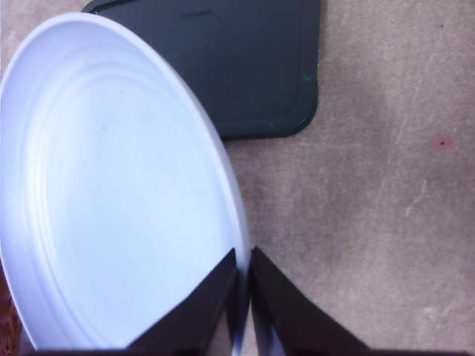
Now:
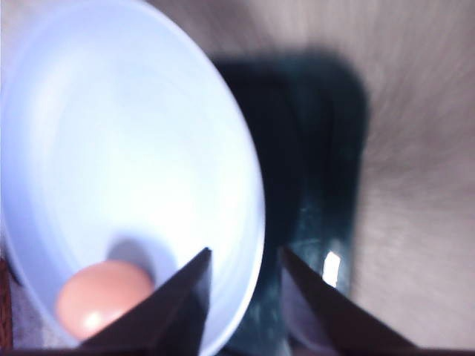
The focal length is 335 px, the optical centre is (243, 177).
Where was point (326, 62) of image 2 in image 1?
out of view
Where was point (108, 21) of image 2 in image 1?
out of view
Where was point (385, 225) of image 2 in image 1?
[341, 10]
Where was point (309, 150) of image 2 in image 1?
out of view
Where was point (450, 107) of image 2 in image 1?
out of view
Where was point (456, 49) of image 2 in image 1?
out of view
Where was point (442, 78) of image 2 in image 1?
out of view
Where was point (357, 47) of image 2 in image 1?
out of view
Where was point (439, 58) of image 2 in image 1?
out of view
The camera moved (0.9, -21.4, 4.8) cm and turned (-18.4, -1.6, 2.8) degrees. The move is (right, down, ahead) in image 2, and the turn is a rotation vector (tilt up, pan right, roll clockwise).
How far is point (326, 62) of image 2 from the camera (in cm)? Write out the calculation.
In image 1: out of view, so can't triangulate
Depth by eye ≈ 14.2 cm
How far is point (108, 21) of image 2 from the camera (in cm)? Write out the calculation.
In image 1: out of view, so can't triangulate
Depth by eye ≈ 15.4 cm
